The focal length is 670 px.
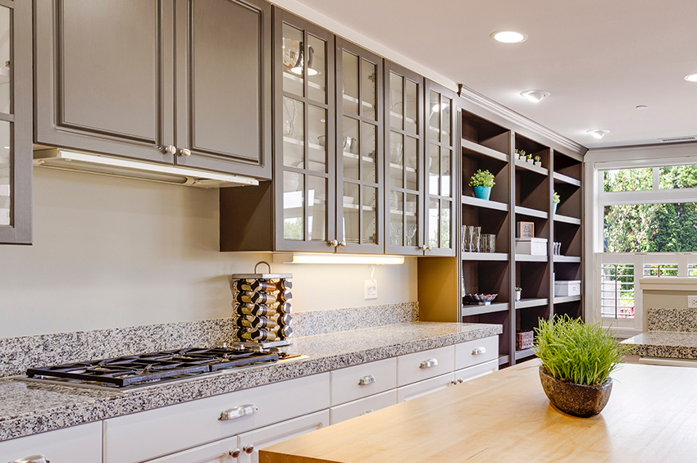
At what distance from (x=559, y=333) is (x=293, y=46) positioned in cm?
193

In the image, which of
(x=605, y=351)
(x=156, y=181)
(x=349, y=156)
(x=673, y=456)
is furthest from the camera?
(x=349, y=156)

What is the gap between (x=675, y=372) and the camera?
2.12 m

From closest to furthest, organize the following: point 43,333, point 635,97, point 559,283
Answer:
1. point 43,333
2. point 635,97
3. point 559,283

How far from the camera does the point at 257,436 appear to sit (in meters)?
2.30

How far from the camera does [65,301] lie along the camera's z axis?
7.68 ft

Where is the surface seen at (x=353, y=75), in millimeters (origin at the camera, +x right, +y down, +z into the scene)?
(27, -791, 3385)

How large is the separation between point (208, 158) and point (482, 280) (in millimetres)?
3122

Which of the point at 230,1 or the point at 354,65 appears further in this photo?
the point at 354,65

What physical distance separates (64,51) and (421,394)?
7.33ft

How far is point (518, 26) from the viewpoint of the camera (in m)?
3.26

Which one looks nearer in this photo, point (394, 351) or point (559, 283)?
point (394, 351)

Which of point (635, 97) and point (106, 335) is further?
point (635, 97)

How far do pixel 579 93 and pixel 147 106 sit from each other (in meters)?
3.20

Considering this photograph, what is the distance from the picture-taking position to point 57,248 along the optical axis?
7.63ft

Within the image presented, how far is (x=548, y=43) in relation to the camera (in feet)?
11.5

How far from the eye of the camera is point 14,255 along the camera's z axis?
220 centimetres

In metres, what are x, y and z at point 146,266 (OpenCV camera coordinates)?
(-0.80, 0.14, 2.65)

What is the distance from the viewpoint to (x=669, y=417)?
150cm

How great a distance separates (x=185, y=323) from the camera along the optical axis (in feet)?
9.17

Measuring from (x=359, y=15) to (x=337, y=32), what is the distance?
0.16 meters

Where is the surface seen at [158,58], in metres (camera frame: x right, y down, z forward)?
(-0.66, -0.60, 2.31)

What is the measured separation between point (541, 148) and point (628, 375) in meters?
4.10
